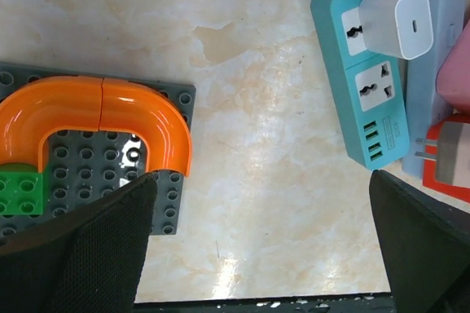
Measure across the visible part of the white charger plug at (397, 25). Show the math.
Physical size ~ 4.6 cm
Endpoints: (363, 29), (431, 22)
Size in the image = sqrt((431 - 363)**2 + (29 - 22)**2) = 68 px
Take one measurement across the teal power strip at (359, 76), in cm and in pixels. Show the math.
Physical size ~ 5.7 cm
Endpoints: (330, 81), (398, 70)
Size in the image = sqrt((398 - 330)**2 + (81 - 70)**2) = 69 px
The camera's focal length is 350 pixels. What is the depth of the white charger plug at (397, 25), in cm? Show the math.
Depth = focal length * physical size / size in the image = 350 * 4.6 / 68 = 23.7 cm
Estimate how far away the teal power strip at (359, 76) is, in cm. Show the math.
Depth = focal length * physical size / size in the image = 350 * 5.7 / 69 = 28.9 cm
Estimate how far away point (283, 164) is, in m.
0.321
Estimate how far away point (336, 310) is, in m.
0.411
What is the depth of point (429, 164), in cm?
31.6
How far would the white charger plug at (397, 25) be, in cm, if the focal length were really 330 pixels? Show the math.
Depth = focal length * physical size / size in the image = 330 * 4.6 / 68 = 22.3 cm
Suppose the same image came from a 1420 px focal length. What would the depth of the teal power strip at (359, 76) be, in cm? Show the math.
Depth = focal length * physical size / size in the image = 1420 * 5.7 / 69 = 117.3 cm
